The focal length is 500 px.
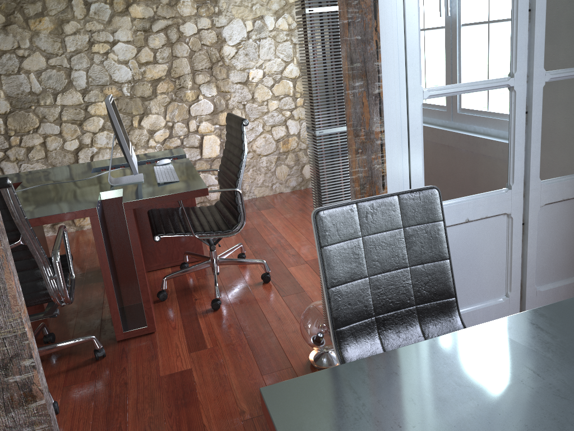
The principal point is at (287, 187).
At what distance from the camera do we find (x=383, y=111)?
1.78 metres

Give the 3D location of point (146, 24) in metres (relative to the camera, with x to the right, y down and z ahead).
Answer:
(-1.19, -1.38, 4.21)

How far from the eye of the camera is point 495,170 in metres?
2.01

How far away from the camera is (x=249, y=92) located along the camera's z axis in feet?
15.1

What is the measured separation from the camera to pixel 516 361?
1.11 metres

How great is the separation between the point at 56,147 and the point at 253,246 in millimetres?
1964

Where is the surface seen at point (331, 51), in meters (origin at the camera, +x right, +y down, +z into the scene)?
(0.15, -0.46, 1.67)

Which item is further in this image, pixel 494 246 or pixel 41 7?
pixel 41 7

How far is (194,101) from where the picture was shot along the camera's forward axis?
4.47 m

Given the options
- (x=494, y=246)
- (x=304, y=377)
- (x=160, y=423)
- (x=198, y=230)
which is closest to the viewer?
(x=304, y=377)

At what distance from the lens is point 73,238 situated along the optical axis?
4.23 m

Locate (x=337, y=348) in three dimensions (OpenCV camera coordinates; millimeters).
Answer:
(149, 471, 1458)

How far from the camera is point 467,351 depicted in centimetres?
116

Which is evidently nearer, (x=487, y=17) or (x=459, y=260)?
(x=487, y=17)

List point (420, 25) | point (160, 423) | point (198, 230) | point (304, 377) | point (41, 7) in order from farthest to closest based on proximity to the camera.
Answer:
point (41, 7), point (198, 230), point (160, 423), point (420, 25), point (304, 377)

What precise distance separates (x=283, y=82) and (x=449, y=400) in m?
3.96

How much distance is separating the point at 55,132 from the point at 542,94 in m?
3.71

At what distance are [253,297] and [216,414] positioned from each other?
0.96m

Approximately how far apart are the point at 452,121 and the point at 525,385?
3.60ft

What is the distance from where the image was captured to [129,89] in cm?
429

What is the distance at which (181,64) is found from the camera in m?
4.37

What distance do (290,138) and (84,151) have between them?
1867mm

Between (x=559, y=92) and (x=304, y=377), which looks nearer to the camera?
(x=304, y=377)
